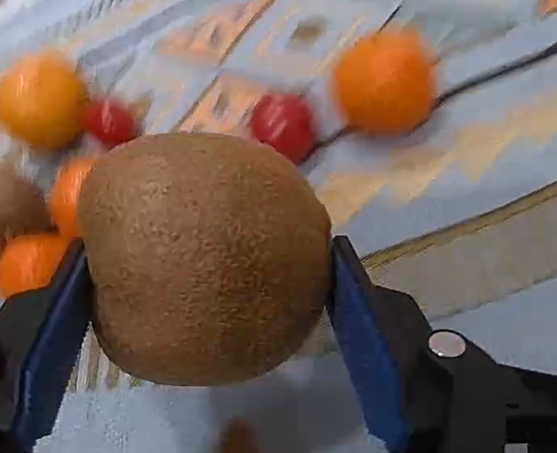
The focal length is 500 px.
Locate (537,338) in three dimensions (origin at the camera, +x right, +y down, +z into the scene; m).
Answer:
(0.080, 0.038, 0.138)

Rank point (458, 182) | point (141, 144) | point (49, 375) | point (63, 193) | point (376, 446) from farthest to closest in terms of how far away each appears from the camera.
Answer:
1. point (63, 193)
2. point (458, 182)
3. point (376, 446)
4. point (141, 144)
5. point (49, 375)

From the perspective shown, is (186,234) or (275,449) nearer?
(186,234)

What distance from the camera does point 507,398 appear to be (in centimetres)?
7.8

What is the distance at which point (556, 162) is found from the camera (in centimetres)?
16.1

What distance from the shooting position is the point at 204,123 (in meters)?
0.238

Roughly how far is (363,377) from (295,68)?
0.563ft

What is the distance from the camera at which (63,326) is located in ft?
0.300

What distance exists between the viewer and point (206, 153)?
0.100 m

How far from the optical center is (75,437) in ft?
0.582

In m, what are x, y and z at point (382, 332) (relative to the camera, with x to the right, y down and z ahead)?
(0.019, 0.020, 0.091)

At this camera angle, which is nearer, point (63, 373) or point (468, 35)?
point (63, 373)

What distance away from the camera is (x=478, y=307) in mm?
151

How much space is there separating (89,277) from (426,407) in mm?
75

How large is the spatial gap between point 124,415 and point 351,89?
0.150 metres

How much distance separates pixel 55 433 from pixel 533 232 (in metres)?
0.193

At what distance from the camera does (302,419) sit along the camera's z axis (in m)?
0.156

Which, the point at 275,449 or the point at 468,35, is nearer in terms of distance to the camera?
the point at 275,449

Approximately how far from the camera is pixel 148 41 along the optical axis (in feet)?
0.932

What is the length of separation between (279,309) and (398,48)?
0.120 meters

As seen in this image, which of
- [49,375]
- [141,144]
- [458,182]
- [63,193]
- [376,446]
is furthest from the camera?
[63,193]

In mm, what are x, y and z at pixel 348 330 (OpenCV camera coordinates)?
(15, 23, 107)

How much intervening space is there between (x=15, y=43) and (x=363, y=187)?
0.365 metres
